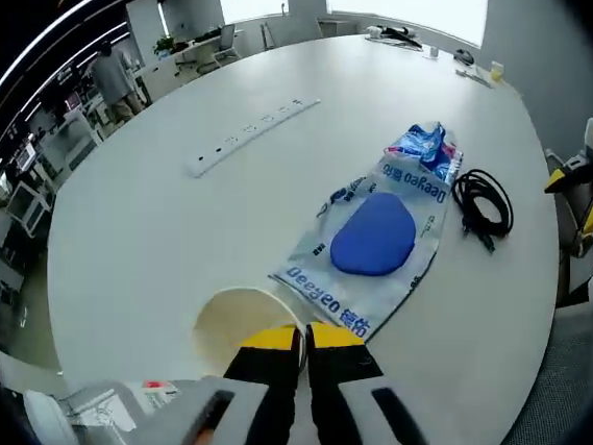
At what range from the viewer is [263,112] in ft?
1.32

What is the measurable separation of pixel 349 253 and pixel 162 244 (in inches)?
9.18

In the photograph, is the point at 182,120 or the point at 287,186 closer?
the point at 287,186

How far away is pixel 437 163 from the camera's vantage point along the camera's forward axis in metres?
0.27

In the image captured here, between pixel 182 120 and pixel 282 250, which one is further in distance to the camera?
pixel 182 120

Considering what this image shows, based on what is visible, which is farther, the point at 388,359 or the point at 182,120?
the point at 182,120

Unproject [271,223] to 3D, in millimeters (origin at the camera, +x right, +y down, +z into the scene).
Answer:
(-29, 1, 251)

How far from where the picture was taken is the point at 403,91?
441 millimetres

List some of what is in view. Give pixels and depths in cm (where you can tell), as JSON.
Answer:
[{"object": "white power strip", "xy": [249, 134], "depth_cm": 35.8}, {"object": "clear printed plastic bag", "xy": [400, 281]}, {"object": "coiled black cable", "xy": [483, 204]}, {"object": "table", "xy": [151, 239], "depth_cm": 25.7}, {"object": "cream paper cup", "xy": [237, 323], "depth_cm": 12.3}, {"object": "blue packet", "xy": [422, 147], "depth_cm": 28.3}]

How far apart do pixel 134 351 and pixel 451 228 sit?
1.349 ft

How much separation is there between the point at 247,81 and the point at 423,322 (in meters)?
0.68

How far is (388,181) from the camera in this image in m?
0.25

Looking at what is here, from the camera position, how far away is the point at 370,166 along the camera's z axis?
288 millimetres

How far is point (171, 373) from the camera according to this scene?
6.33 inches

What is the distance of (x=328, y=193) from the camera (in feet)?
0.88

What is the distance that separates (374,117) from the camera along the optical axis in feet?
1.19

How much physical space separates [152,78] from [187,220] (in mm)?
2903

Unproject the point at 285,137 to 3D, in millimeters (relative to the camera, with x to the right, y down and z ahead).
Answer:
(-19, -141, 343)
